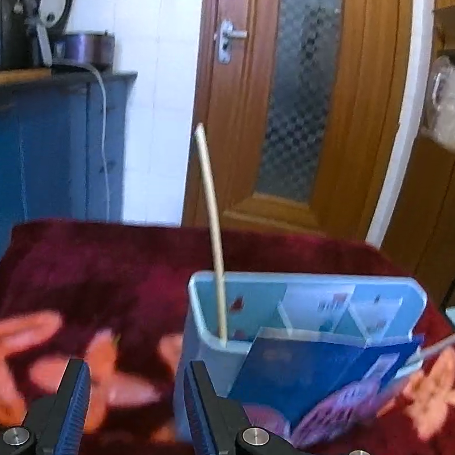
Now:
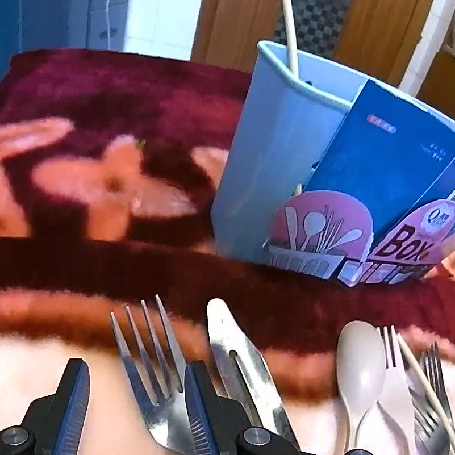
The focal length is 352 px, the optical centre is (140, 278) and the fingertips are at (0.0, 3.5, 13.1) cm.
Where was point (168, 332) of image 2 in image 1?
out of view
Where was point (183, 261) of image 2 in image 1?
[142, 447]
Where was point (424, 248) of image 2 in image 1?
[351, 413]
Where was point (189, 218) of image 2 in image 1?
[154, 404]
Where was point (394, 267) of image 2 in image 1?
[326, 430]
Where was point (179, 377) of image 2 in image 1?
out of view
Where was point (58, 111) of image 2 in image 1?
[49, 303]
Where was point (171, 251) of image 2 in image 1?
[133, 439]
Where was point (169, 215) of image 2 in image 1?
[138, 403]
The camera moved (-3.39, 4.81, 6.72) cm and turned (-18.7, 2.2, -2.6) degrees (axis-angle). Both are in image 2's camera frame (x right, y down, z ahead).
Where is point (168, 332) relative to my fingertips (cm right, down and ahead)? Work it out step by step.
Same point in image 1: out of view, so can't triangulate
Depth ≈ 15.5 cm
Right of the camera = (x - centre x) * depth / focal length = (168 - 140) * 15.5 / 352 = 1.2 cm
Down from the camera = (y - centre y) * depth / focal length = (332 - 278) * 15.5 / 352 = 2.4 cm
Offset = (right, down, depth) - fingertips = (1.2, 2.4, 15.5) - (0.0, 3.5, 13.1) = (1.2, -1.1, 2.4) cm
Would the fingertips close on that exact spot? no
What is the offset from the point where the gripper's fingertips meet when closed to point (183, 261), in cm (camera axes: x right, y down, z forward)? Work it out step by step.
Same point in image 1: (142, 447)
Lens distortion: too large to triangulate
Depth ≈ 17.8 cm
Right of the camera = (x - centre x) * depth / focal length = (183 - 140) * 17.8 / 352 = 2.2 cm
Down from the camera = (y - centre y) * depth / focal length = (261 - 278) * 17.8 / 352 = -0.9 cm
Offset = (right, down, depth) - fingertips = (2.2, -0.9, 17.8) - (0.0, 3.5, 13.1) = (2.2, -4.4, 4.7) cm
Would the fingertips close on that exact spot? no
